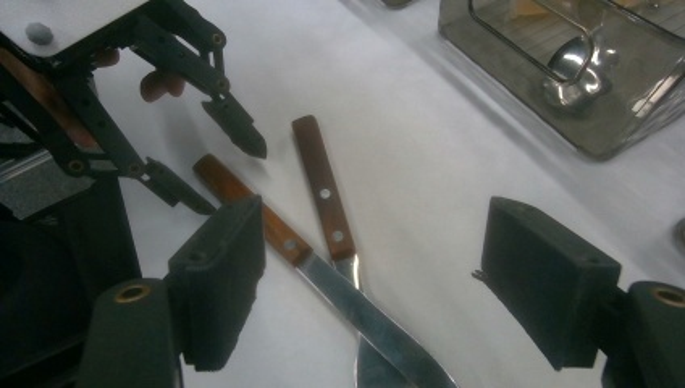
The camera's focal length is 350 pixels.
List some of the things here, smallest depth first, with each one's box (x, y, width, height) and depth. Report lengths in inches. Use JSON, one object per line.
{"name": "clear plastic container", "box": [439, 0, 246, 160], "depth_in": 6.3}
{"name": "metal ladle", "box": [543, 36, 74, 74], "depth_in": 6.6}
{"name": "wooden handle knife", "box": [194, 155, 118, 112], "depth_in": 8.2}

